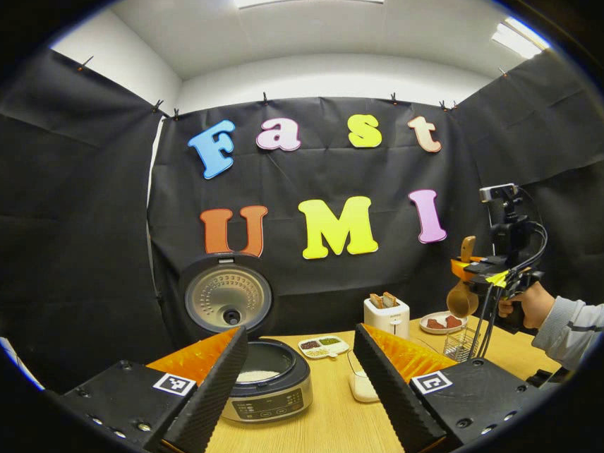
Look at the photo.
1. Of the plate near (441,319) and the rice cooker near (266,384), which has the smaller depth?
In this photo, of the plate near (441,319) and the rice cooker near (266,384), the one closer to the camera is the rice cooker.
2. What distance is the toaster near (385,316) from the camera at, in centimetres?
Along the camera's viewing axis, the toaster near (385,316) is 56.0 centimetres out.
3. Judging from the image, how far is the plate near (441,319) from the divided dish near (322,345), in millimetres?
A straight line from the plate near (441,319) to the divided dish near (322,345) would be 457 millimetres long.
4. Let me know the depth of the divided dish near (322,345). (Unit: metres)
The camera is separated from the divided dish near (322,345) by 0.648 metres.
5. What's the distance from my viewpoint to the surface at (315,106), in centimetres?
In camera coordinates, the surface at (315,106) has a depth of 105.3 centimetres.
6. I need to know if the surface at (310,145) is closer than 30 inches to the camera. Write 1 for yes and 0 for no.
0
